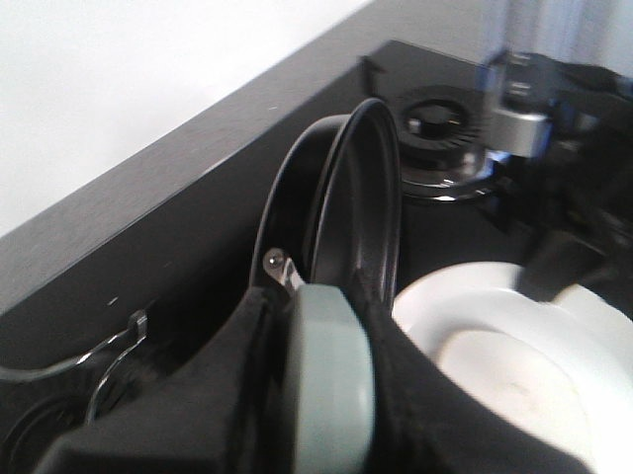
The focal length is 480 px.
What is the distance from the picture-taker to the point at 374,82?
2.081 ft

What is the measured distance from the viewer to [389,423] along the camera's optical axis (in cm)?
7.4

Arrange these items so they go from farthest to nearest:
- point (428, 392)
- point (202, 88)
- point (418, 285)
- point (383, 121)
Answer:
point (202, 88) → point (418, 285) → point (383, 121) → point (428, 392)

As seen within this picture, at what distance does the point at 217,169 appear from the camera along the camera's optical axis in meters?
0.551

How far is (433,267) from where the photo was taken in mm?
422

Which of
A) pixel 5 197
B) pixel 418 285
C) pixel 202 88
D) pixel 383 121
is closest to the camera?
pixel 383 121

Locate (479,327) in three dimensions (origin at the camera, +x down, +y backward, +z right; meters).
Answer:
(0.080, -0.345, 0.115)

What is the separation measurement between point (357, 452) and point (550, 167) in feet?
0.822

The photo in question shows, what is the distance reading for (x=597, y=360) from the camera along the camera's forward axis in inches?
12.64

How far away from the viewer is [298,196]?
0.503 feet

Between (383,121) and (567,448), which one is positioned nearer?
(383,121)

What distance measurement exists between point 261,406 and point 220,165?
48.5 cm

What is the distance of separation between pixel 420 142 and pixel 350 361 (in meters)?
0.425

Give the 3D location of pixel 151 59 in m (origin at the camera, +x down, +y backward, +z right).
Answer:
(-0.166, -0.521, -0.177)

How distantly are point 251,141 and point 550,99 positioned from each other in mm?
393

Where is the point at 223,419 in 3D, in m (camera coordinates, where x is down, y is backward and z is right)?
(0.027, -0.064, -0.012)

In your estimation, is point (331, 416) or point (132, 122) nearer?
point (331, 416)

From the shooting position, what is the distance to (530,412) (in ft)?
0.980

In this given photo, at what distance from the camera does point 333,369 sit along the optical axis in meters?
0.085

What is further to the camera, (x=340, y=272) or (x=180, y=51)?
(x=180, y=51)

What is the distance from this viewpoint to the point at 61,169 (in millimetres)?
509

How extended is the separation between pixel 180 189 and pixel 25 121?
0.156m

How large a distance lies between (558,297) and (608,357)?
0.048 metres
